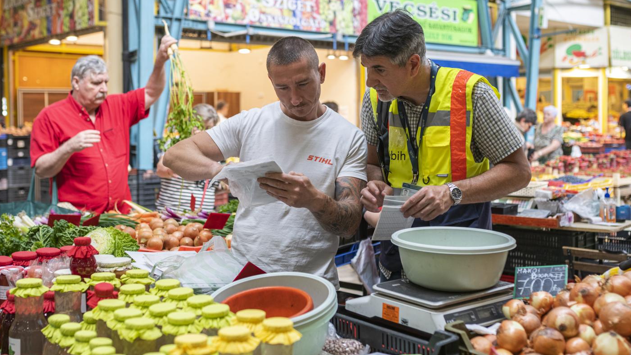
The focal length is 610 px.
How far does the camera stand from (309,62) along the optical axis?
2.33 metres

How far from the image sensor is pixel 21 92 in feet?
39.7

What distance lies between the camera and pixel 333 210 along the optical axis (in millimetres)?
2312

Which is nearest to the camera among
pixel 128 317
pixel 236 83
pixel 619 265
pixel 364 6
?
pixel 128 317

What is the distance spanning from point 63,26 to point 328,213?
25.5 feet

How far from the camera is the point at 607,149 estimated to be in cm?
1236

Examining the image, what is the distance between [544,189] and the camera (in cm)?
545

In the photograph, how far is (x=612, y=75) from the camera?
18.3 metres

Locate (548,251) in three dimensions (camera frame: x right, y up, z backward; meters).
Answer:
(1.76, -0.56, -4.58)

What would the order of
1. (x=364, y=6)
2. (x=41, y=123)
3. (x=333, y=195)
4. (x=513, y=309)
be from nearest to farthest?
(x=513, y=309)
(x=333, y=195)
(x=41, y=123)
(x=364, y=6)

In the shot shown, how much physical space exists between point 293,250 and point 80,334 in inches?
46.0

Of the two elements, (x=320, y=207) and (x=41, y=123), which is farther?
(x=41, y=123)

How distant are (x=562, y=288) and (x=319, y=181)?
99 cm

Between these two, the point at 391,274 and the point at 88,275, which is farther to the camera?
the point at 391,274

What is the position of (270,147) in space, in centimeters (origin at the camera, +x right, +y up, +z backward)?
(-19, 12, -255)

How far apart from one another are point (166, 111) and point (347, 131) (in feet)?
19.9

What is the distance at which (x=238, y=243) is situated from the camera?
101 inches

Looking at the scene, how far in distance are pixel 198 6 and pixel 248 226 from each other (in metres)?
6.69

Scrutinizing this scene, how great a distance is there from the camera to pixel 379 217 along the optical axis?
226 centimetres

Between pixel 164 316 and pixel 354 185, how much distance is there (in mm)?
1190

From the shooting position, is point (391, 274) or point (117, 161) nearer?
point (391, 274)

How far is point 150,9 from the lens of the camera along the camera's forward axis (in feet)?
26.2

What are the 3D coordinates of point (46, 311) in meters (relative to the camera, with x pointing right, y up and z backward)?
(-0.76, -0.38, -1.72)
